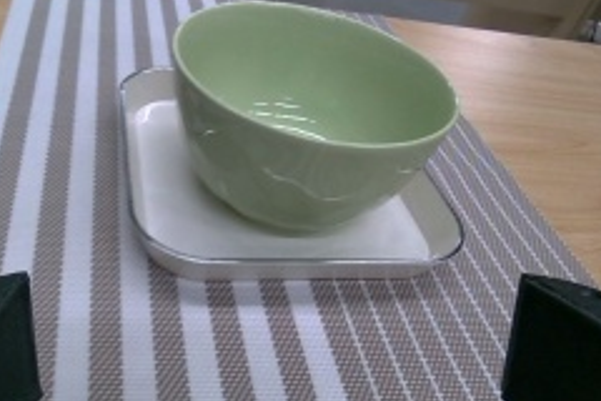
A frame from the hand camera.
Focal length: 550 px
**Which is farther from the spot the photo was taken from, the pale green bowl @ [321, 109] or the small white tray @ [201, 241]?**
The pale green bowl is the more distant one.

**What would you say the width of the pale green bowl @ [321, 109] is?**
I'd say 10.8 centimeters.

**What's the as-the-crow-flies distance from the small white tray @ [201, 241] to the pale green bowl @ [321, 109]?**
Straight line: 10.5 centimeters.

